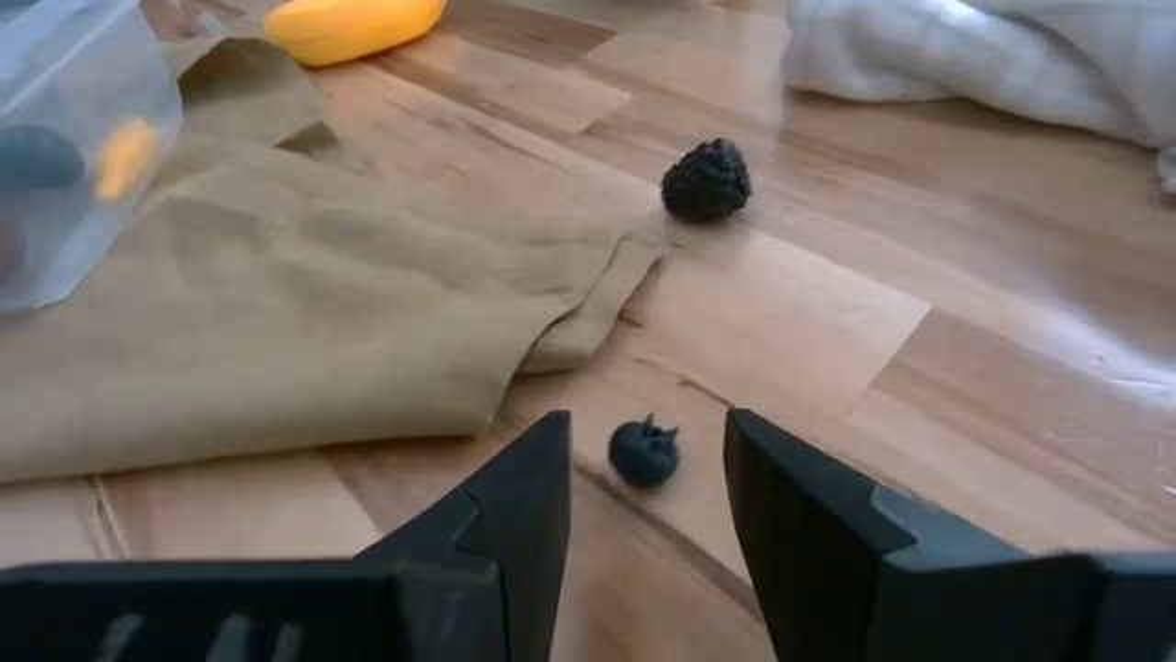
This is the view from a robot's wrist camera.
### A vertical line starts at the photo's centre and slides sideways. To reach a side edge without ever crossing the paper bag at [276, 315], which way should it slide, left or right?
Right

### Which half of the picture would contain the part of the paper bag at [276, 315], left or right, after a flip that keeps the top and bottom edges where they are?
Right

